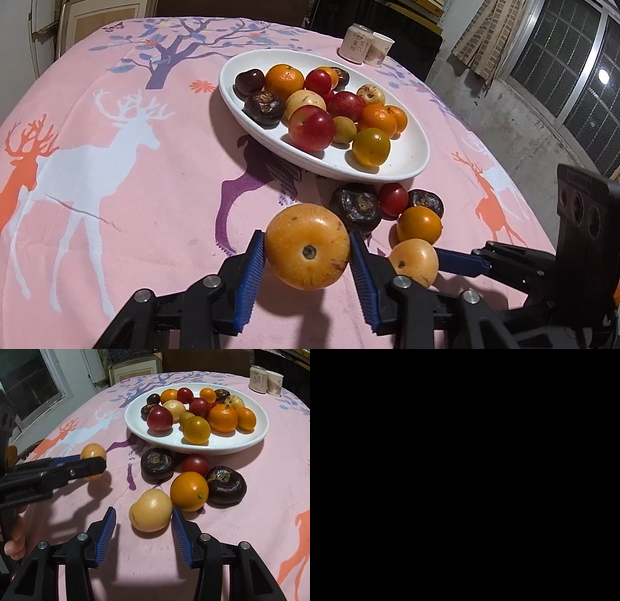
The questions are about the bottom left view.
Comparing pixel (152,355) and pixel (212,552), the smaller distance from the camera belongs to pixel (212,552).
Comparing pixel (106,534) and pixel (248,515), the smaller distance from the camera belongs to pixel (106,534).
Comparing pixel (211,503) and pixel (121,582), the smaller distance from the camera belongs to pixel (121,582).
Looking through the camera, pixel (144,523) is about 11.2 centimetres away.
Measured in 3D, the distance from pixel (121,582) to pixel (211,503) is 11.8 centimetres.
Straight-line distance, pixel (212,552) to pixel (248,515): 8.3 centimetres.
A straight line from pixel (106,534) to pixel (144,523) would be 3.6 centimetres long.
